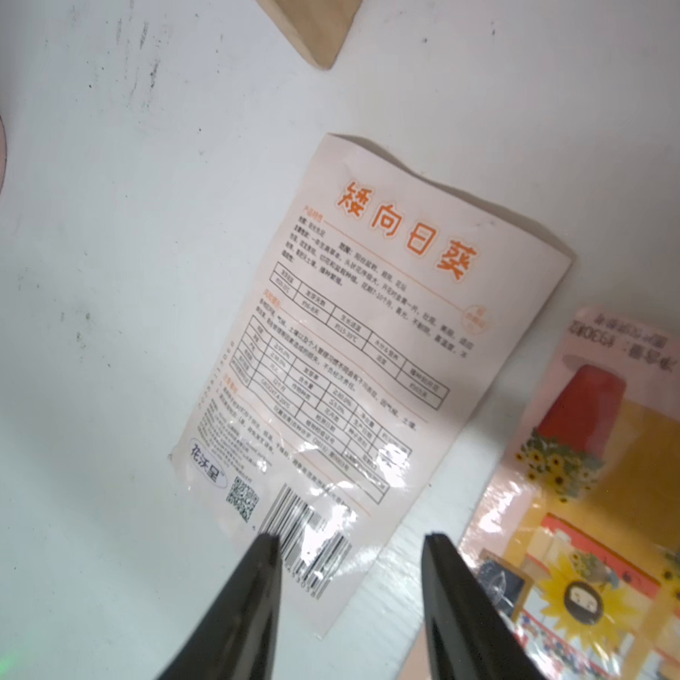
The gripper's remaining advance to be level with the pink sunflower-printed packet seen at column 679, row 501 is 1.7 centimeters.
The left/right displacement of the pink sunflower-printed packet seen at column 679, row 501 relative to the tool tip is 9.6 centimeters to the right.
